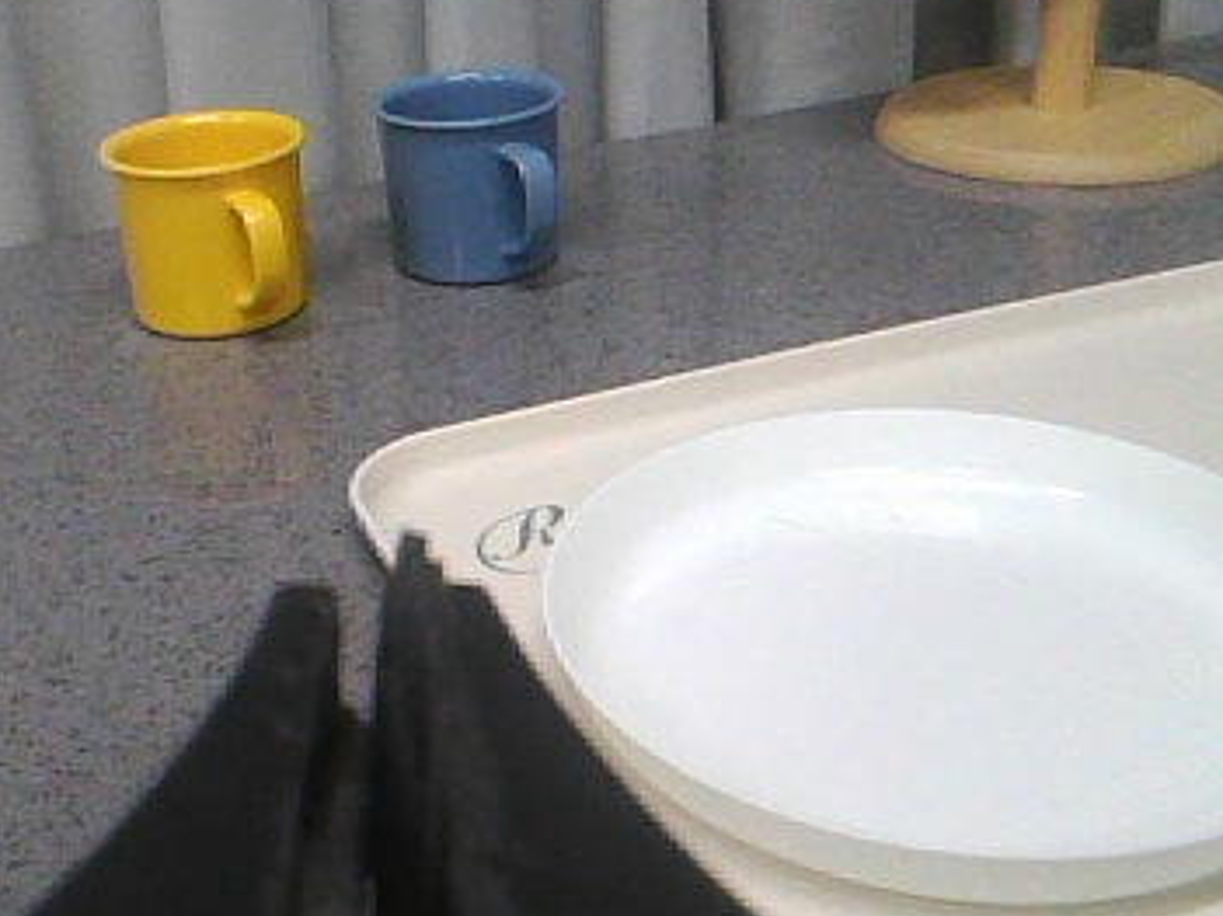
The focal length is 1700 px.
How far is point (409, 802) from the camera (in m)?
0.102
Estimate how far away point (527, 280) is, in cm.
66.5
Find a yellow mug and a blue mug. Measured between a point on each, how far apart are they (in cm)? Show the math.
Yellow mug: at (203, 175), depth ≈ 60.3 cm
Blue mug: at (468, 134), depth ≈ 63.5 cm
Gap in the image plane ≈ 9.7 cm
Depth gap = 63.5 - 60.3 = 3.2 cm
Total distance = √(gap in the image plane² + depth gap²) = √(9.7² + 3.2²) = 10.2 cm
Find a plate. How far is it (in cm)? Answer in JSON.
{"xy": [970, 656], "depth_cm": 40.3}
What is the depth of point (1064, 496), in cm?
45.5
